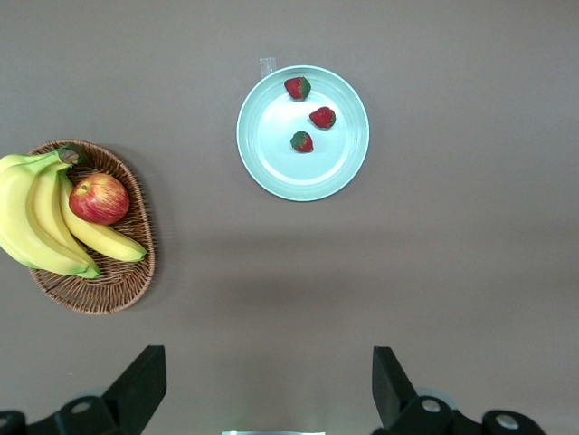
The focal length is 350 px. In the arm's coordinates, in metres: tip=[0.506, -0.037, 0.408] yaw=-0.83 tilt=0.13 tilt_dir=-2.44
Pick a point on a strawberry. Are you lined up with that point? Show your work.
Strawberry: pixel (298, 86)
Where the gripper would land: (287, 203)
Offset right in the image ≈ 0.022 m
Offset up in the image ≈ 0.177 m
Image right, in the arm's axes = (cos(yaw), sin(yaw)) = (cos(-0.83), sin(-0.83)) = (0.675, -0.738)
Image up, in the arm's axes = (-sin(yaw), cos(yaw)) = (0.738, 0.675)
Move = offset right * image right + offset up * image up = 0.022 * (0.675, -0.738) + 0.177 * (0.738, 0.675) = (0.145, 0.103) m
Goal = tip + move = (0.506, -0.037) + (0.145, 0.103) = (0.651, 0.066) m
Distance to move = sqrt(0.145^2 + 0.103^2) = 0.178 m
Lined up (within 0.02 m)? 0.178 >= 0.02, so no
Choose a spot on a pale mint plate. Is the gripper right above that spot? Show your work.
Pale mint plate: pixel (294, 176)
Where the gripper would land: (287, 203)
Offset right in the image ≈ 0.013 m
Offset up in the image ≈ 0.045 m
Image right, in the arm's axes = (cos(yaw), sin(yaw)) = (cos(-0.83), sin(-0.83)) = (0.675, -0.738)
Image up, in the arm's axes = (-sin(yaw), cos(yaw)) = (0.738, 0.675)
Move = offset right * image right + offset up * image up = 0.013 * (0.675, -0.738) + 0.045 * (0.738, 0.675) = (0.042, 0.021) m
Goal = tip + move = (0.506, -0.037) + (0.042, 0.021) = (0.548, -0.016) m
Distance to move = sqrt(0.042^2 + 0.021^2) = 0.047 m
Lined up (within 0.02 m)? 0.047 >= 0.02, so no
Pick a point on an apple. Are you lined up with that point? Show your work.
Apple: pixel (99, 198)
Where the gripper would land: (287, 203)
Offset right in the image ≈ -0.260 m
Offset up in the image ≈ 0.027 m
Image right, in the arm's axes = (cos(yaw), sin(yaw)) = (cos(-0.83), sin(-0.83)) = (0.675, -0.738)
Image up, in the arm's axes = (-sin(yaw), cos(yaw)) = (0.738, 0.675)
Move = offset right * image right + offset up * image up = -0.260 * (0.675, -0.738) + 0.027 * (0.738, 0.675) = (-0.156, 0.210) m
Goal = tip + move = (0.506, -0.037) + (-0.156, 0.210) = (0.350, 0.173) m
Distance to move = sqrt((-0.156)^2 + 0.210^2) = 0.262 m
Lined up (within 0.02 m)? 0.262 >= 0.02, so no
